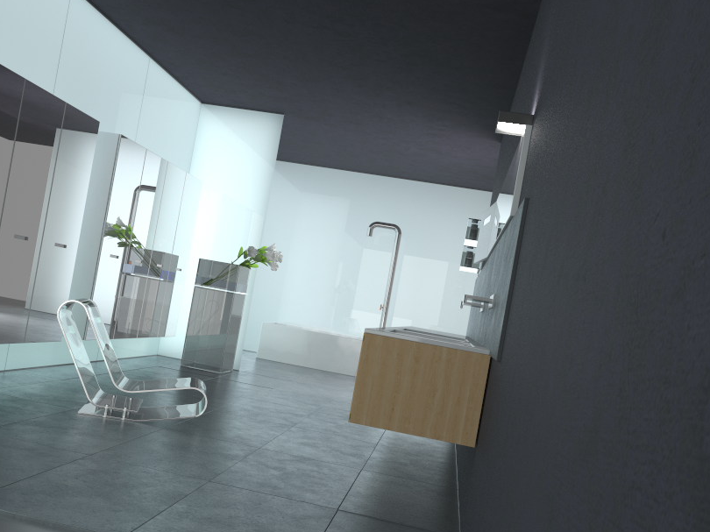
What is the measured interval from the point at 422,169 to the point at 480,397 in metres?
9.69

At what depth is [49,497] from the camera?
148 inches

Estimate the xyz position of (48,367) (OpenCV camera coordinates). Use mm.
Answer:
(-3258, 1080, 8108)

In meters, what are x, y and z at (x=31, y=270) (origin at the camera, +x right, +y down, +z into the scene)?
(-2.89, 0.04, 6.84)

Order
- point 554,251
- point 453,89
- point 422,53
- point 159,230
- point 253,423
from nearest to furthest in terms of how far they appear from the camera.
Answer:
point 554,251, point 253,423, point 422,53, point 453,89, point 159,230

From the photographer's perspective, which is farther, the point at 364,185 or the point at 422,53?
the point at 364,185

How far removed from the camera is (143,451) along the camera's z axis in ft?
16.7

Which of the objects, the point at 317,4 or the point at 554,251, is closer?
the point at 554,251

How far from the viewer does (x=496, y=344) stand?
3.95 meters

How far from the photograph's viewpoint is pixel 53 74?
747cm

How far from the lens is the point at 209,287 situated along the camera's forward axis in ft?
34.4

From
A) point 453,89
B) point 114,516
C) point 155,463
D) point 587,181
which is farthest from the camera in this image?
point 453,89

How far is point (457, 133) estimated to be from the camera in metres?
10.8

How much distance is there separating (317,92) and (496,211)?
392cm

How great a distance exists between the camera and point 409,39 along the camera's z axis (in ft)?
24.6

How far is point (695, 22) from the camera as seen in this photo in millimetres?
1156

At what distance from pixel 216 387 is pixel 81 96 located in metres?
3.50

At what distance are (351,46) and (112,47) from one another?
270cm

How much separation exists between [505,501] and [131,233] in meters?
7.13

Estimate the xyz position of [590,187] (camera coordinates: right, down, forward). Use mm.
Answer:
(558, -186, 1880)

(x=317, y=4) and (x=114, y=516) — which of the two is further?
(x=317, y=4)

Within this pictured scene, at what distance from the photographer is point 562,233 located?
2.26m

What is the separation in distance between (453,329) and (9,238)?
957 centimetres
